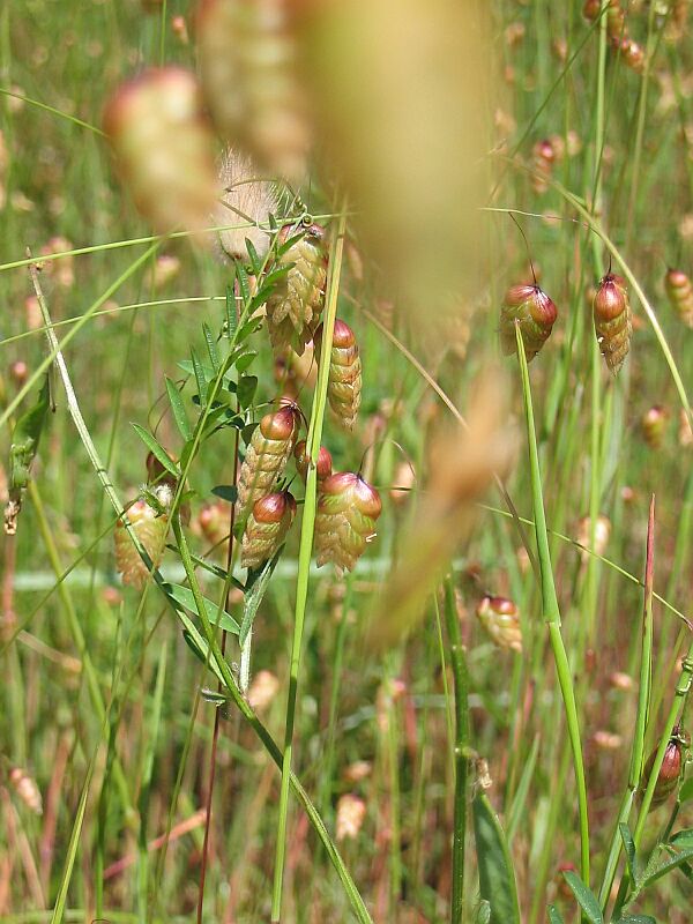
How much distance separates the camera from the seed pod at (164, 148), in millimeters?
About 126 mm.

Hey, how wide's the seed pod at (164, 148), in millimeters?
Just about 8 mm.

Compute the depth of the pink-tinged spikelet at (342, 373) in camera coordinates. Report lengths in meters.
Around 0.206 m.

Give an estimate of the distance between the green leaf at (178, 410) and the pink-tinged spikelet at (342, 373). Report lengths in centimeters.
Somewhere around 2.9 cm.

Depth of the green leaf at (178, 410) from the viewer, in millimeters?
Close to 223 mm.

